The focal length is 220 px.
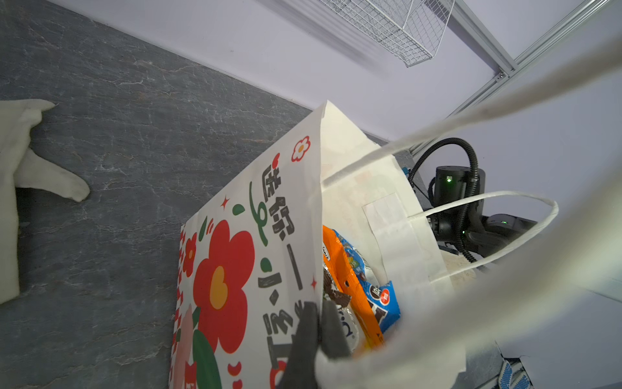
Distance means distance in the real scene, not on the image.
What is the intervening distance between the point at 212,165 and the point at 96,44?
300 millimetres

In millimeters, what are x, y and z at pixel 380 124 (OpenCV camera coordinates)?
(248, -236, 833)

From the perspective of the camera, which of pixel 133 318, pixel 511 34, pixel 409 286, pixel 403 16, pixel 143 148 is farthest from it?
pixel 511 34

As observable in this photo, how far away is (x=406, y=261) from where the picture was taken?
243mm

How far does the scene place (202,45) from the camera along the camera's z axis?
1.716 feet

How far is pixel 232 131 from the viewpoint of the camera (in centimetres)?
47.5

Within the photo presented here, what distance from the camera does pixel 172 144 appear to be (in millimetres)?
388

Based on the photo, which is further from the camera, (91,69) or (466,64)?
(466,64)

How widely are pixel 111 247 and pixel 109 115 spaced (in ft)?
0.69

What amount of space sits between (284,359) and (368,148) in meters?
0.16

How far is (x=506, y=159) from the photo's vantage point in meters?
0.70

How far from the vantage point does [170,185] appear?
352mm

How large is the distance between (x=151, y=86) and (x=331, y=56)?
0.43m

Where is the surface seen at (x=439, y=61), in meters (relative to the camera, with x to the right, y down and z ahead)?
(0.376, -0.368, 0.663)

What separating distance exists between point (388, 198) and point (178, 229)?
0.30 m

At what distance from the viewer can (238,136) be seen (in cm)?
47.5

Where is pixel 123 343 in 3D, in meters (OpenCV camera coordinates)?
(-0.214, 0.159, 0.244)

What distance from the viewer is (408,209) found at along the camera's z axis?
24.7 centimetres

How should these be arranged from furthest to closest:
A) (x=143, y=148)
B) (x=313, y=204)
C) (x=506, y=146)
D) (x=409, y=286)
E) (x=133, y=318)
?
(x=506, y=146)
(x=143, y=148)
(x=133, y=318)
(x=409, y=286)
(x=313, y=204)

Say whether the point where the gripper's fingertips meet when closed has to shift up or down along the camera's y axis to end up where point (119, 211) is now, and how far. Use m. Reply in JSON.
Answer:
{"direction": "up", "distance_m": 0.025}

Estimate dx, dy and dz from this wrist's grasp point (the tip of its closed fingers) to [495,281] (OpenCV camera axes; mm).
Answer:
(93, -8, 17)

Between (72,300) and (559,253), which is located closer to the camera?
(559,253)

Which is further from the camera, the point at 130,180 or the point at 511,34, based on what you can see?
the point at 511,34

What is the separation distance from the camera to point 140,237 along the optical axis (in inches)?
11.78

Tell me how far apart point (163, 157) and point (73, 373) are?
270 mm

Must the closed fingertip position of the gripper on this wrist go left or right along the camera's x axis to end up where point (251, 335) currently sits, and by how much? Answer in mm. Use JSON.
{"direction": "left", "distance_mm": 36}

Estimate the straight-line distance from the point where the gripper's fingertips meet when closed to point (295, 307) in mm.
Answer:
14
